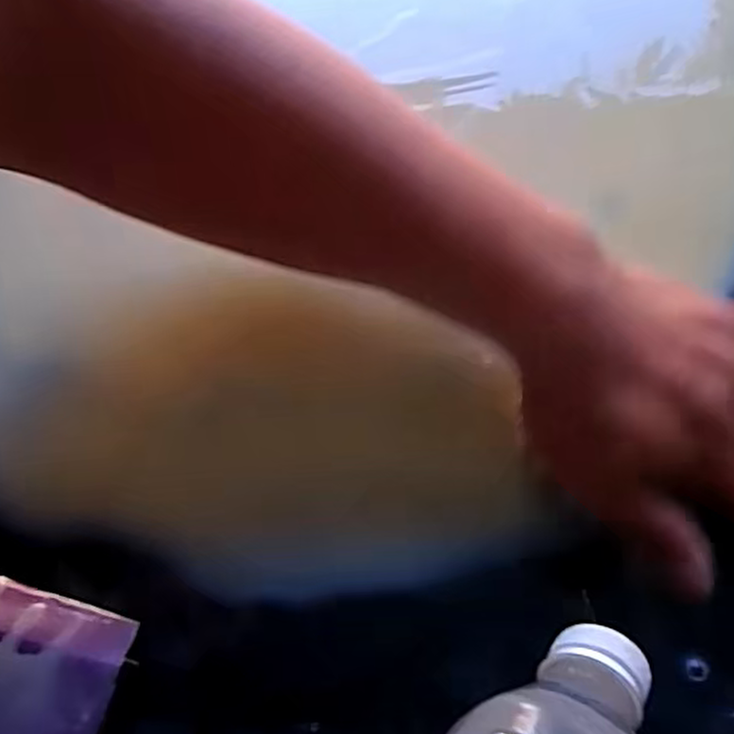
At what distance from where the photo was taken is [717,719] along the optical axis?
0.853 ft

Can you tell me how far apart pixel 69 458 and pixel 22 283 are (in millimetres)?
90

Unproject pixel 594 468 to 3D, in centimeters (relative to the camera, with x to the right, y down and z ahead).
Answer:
(8.5, 3.9, 26.4)

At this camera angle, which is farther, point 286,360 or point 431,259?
point 286,360

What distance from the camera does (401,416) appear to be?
0.303 meters

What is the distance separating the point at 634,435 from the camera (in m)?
0.261

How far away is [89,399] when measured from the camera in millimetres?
302

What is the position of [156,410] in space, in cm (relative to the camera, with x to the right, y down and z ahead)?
(-9.5, 2.0, 30.4)

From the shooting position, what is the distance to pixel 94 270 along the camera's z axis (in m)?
0.322

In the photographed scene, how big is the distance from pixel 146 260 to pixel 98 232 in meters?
0.027

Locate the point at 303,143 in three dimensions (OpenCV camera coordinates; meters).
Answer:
(-0.022, -0.075, 0.244)

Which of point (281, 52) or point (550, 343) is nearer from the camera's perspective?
point (281, 52)

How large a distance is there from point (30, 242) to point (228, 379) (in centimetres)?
11.6

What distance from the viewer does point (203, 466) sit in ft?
0.971

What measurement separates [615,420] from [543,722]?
0.392 feet

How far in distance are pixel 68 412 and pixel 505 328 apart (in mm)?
190

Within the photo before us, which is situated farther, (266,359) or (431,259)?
(266,359)

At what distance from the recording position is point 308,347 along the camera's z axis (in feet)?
1.040

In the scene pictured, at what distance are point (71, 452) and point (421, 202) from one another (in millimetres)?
179

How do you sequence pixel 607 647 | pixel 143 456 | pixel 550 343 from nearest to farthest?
pixel 607 647
pixel 550 343
pixel 143 456

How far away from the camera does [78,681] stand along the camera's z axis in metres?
0.237

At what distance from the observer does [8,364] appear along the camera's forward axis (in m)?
0.308

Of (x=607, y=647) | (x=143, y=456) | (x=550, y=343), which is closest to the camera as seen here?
(x=607, y=647)
